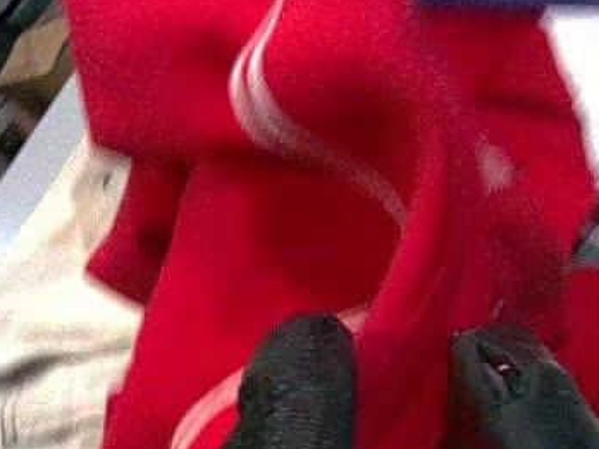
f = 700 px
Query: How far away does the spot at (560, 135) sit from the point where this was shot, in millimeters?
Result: About 155 mm from the camera.
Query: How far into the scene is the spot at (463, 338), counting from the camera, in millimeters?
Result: It's 86 mm away.
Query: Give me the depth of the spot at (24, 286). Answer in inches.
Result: That's 15.6 in.
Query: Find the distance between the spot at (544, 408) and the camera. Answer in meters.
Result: Its depth is about 0.067 m.
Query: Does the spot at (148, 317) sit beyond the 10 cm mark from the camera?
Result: yep
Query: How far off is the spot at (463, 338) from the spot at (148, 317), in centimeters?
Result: My estimate is 10.4 cm.
